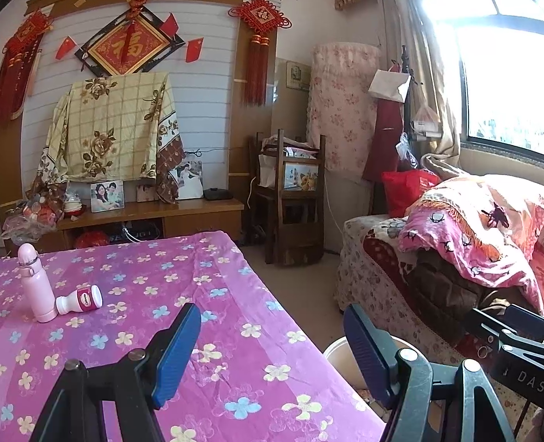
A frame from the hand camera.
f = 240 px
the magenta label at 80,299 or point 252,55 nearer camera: The magenta label at 80,299.
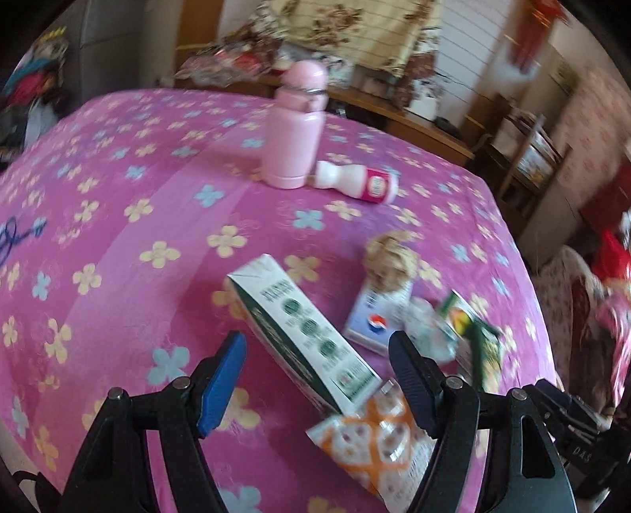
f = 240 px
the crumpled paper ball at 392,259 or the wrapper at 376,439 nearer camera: The wrapper.
